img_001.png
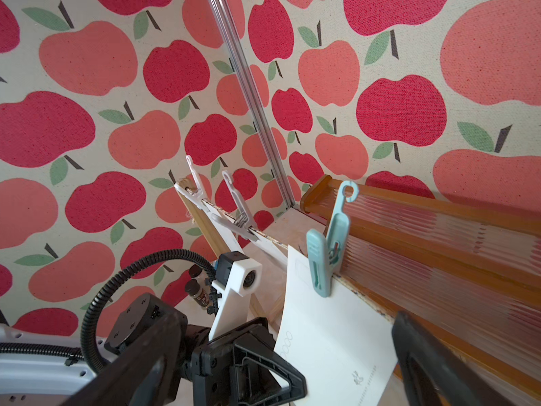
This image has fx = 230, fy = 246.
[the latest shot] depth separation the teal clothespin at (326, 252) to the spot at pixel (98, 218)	53.3 cm.
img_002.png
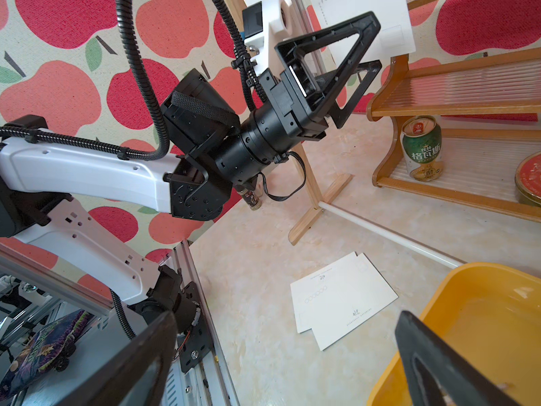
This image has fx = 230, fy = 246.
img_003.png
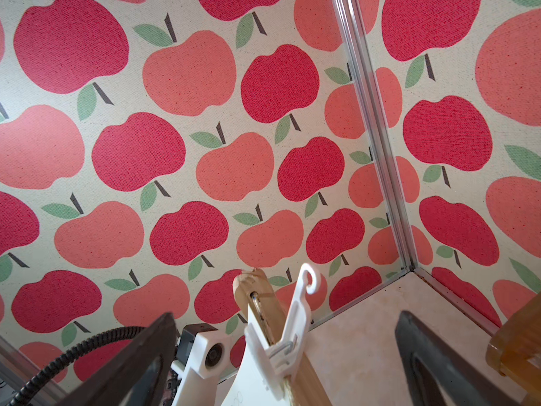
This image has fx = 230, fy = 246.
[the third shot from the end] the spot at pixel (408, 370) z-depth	7.9 cm.
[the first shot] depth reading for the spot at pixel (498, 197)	38.6 cm.
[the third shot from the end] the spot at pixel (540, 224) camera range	28.2 cm.
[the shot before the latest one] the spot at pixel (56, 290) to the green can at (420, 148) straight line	94.7 cm.
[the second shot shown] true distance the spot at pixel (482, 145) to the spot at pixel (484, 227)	18.9 cm.
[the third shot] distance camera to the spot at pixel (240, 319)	68.2 cm.
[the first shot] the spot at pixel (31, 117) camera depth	54.2 cm.
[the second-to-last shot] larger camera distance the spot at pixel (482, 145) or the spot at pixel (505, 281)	The spot at pixel (482, 145).
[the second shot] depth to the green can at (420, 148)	38.8 cm.
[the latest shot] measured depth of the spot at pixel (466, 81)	33.6 cm.
